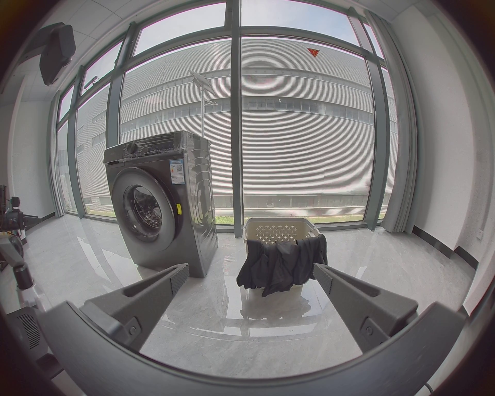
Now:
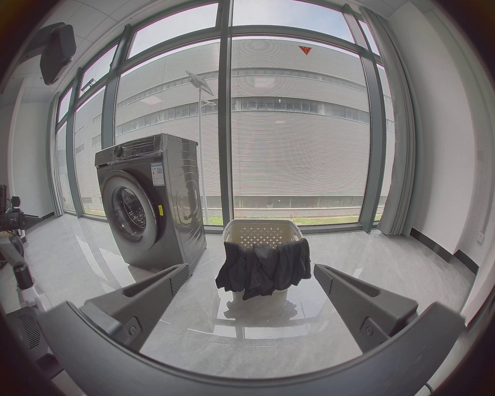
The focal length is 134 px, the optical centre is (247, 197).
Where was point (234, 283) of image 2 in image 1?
[256, 280]
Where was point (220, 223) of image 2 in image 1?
[228, 222]
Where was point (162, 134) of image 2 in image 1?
[181, 131]
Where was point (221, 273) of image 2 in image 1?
[243, 271]
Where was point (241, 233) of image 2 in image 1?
[257, 231]
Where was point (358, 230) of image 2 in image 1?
[363, 228]
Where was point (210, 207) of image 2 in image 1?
[219, 206]
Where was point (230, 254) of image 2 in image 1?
[252, 251]
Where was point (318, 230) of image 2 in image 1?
[325, 227]
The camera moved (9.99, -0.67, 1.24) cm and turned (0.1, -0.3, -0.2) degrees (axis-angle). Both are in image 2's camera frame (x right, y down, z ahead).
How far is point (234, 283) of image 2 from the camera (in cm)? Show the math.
In image 1: (256, 280)
Lens distortion: too large to triangulate
Estimated depth: about 52.4 cm
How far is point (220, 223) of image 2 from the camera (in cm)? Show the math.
In image 1: (228, 222)
Lens distortion: small
Corrected for the turn = (228, 222) rotated by (-0.1, 0.3, 0.2) degrees = (229, 222)
Parallax in x = 229 - 220 = 9 px, too small to triangulate
Estimated depth: about 131.5 cm
